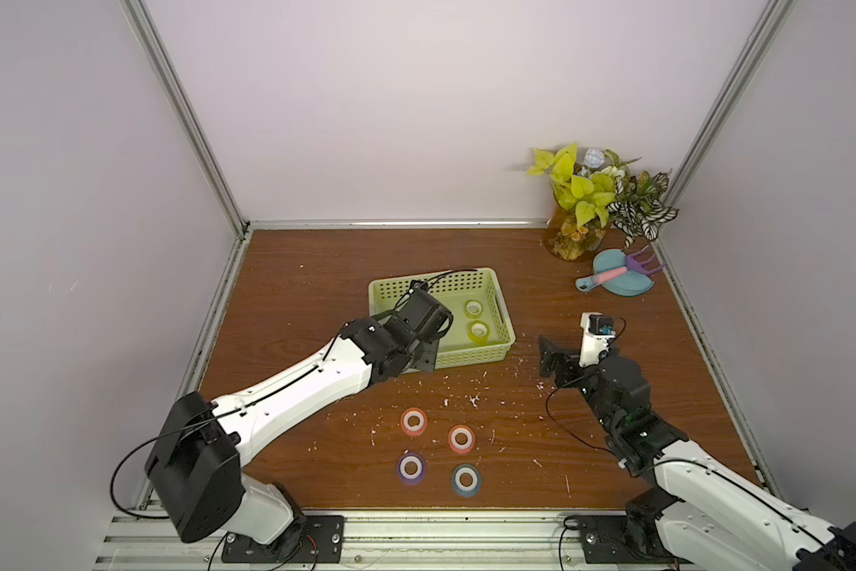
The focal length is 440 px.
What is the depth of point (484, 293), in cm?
105.8
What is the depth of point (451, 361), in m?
0.928
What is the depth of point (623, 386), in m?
0.620
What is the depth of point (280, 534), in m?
0.633
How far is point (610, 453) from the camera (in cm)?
64.3
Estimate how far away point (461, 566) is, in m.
0.731
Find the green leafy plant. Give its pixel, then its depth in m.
(631, 204), 0.910 m
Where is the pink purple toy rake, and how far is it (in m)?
(632, 265), 1.133 m
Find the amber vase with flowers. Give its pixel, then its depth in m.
(572, 241), 1.099 m
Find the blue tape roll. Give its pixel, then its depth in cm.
(466, 477), 81.0 cm
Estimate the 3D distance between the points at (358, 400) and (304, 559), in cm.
28.7
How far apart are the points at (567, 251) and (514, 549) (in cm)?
69.3
